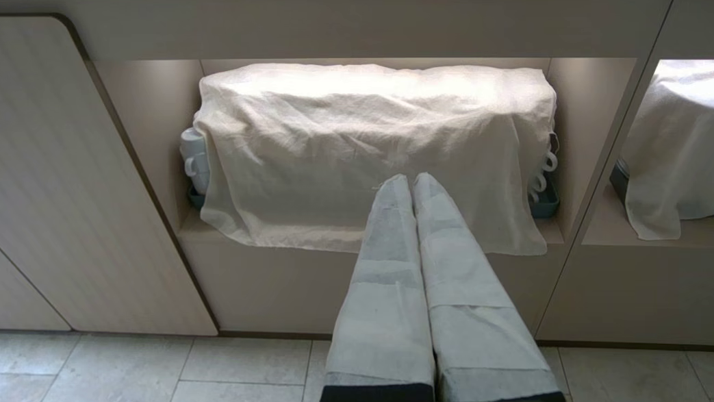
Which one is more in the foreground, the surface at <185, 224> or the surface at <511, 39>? the surface at <511, 39>
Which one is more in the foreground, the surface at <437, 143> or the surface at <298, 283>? the surface at <437, 143>
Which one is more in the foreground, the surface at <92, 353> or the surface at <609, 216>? the surface at <609, 216>
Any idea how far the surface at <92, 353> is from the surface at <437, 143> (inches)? 42.6 inches
